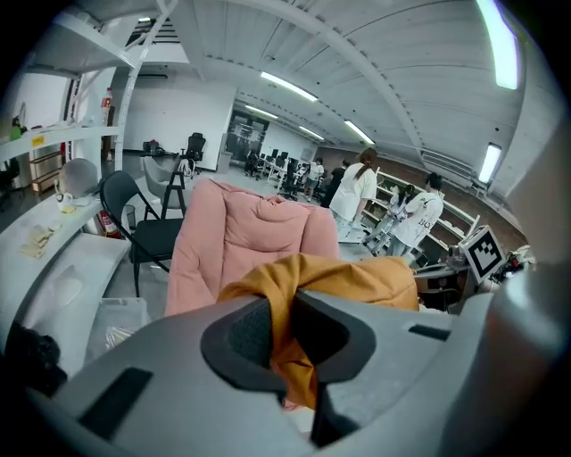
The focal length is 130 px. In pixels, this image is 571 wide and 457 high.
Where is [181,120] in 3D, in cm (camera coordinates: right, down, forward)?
(-284.8, -292.1, 259.9)

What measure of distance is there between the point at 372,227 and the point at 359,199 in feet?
9.445

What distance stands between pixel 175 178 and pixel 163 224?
2.324 ft

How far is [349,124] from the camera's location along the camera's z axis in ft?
8.921

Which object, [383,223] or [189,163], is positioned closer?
[383,223]

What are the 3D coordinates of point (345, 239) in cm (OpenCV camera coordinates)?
(119.8, 26.3, 249.9)

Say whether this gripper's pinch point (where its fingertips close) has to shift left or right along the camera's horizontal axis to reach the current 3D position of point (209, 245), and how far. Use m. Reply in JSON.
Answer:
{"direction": "left", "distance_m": 0.259}

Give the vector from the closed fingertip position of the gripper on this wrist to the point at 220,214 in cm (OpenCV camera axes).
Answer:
(-24.2, -9.6, 35.8)

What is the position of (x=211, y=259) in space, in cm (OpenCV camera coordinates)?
(-24.7, 11.3, 42.0)

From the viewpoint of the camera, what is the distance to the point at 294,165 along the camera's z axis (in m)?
3.454

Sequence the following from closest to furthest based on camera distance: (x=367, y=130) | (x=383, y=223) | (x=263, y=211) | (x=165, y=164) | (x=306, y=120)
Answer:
(x=263, y=211) < (x=383, y=223) < (x=165, y=164) < (x=367, y=130) < (x=306, y=120)

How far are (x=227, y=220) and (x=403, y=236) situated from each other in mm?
1825

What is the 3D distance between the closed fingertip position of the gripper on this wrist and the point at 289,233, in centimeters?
48.6

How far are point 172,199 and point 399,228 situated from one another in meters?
2.409

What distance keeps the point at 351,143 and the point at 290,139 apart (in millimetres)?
2402

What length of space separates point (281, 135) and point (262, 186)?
2.447 m

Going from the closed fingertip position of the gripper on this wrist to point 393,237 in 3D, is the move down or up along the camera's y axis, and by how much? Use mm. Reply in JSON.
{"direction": "down", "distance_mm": 96}

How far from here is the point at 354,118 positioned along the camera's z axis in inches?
113.49

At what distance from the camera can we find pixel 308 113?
3.782 metres

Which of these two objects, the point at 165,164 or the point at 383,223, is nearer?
the point at 383,223

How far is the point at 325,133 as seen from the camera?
15.562 ft

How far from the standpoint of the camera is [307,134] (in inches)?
194.53

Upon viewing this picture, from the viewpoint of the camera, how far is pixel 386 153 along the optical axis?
3.690 meters

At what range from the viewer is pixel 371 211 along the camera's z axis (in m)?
3.769

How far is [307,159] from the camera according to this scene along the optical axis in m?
5.199

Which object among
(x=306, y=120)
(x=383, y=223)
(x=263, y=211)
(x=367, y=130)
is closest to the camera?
(x=263, y=211)

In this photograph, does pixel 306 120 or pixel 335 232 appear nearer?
pixel 335 232
